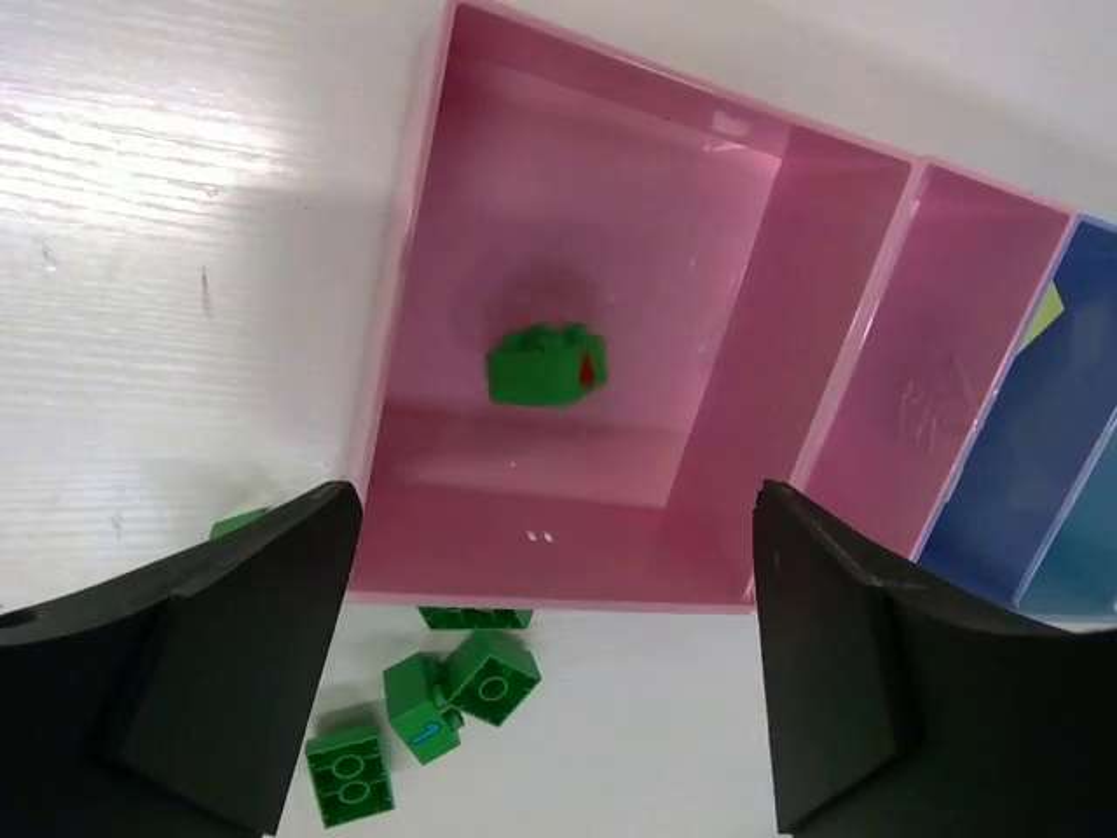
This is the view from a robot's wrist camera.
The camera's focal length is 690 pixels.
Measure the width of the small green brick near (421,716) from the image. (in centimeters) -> around 2.4cm
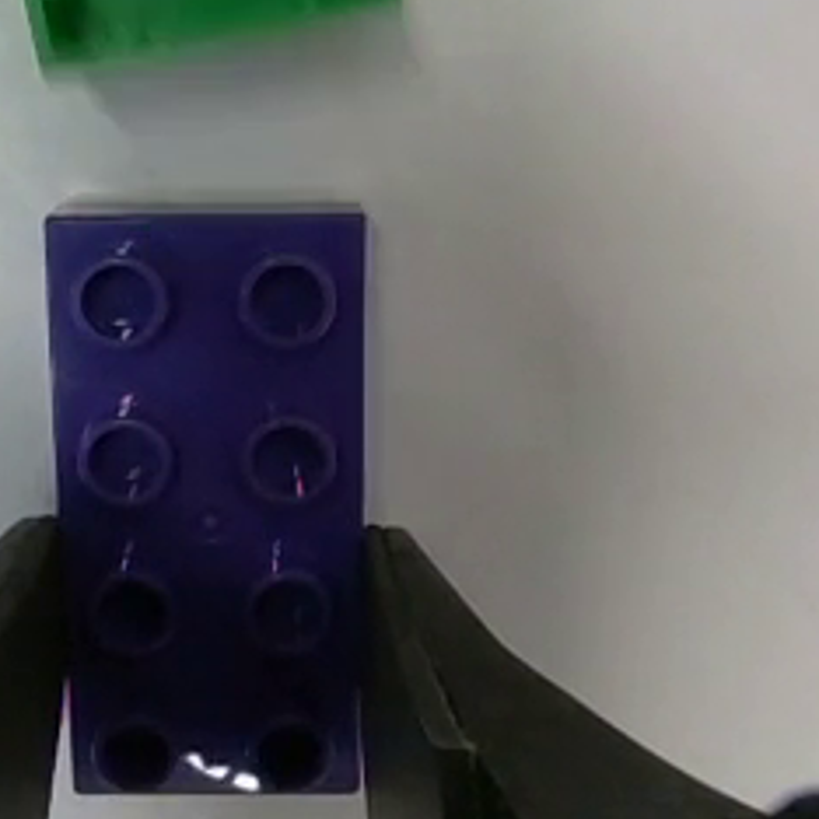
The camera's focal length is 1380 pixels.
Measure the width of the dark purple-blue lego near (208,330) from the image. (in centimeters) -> around 3.0cm
